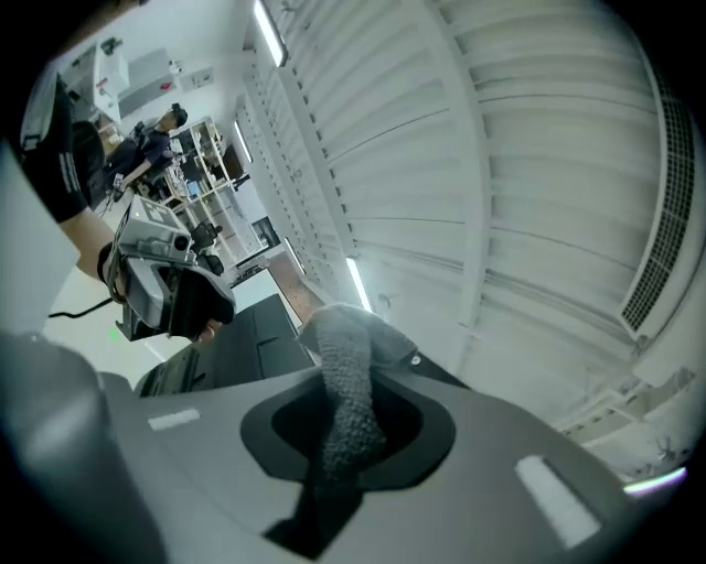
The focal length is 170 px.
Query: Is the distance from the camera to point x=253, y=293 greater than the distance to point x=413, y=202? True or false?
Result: true
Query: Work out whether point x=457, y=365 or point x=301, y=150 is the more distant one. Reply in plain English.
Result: It would be point x=301, y=150.
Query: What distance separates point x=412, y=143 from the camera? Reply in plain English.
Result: The depth is 0.94m.
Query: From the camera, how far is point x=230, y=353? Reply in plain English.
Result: Looks like 0.37m.
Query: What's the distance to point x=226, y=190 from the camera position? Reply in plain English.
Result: 3.48m from the camera.
